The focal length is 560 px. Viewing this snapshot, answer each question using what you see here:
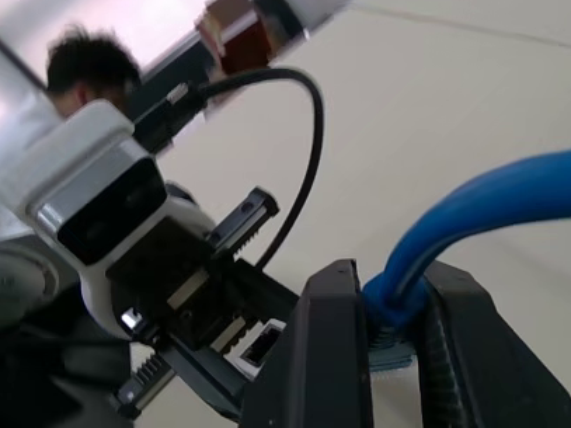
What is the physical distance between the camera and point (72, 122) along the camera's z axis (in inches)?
7.15

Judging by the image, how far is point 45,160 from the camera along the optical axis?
0.568ft

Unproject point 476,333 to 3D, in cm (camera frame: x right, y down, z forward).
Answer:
(2.4, 1.5, 6.8)

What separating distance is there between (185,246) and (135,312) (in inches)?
1.19

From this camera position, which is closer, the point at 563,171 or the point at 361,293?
the point at 563,171

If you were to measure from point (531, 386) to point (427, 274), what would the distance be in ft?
0.078

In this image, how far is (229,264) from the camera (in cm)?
21.6

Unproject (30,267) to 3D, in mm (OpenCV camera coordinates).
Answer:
(-119, 25, 267)

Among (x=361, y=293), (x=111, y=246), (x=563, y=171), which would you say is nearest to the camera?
(x=563, y=171)

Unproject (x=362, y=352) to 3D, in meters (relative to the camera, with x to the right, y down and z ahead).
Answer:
(0.009, 0.017, 0.067)

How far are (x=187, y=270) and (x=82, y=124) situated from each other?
0.207ft

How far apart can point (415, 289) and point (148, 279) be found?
147 millimetres

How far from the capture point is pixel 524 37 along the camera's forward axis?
415 mm

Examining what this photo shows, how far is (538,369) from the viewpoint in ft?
0.210

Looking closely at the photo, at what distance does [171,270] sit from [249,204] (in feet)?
0.140

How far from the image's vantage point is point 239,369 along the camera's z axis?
7.94 inches

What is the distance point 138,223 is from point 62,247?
0.028 meters

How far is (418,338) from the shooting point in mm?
80

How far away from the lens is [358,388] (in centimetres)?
6.2

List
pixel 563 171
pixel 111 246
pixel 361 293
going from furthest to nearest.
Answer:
pixel 111 246
pixel 361 293
pixel 563 171

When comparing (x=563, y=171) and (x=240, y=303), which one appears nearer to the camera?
(x=563, y=171)

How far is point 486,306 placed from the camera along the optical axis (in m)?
0.073

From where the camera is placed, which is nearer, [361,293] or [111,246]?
[361,293]
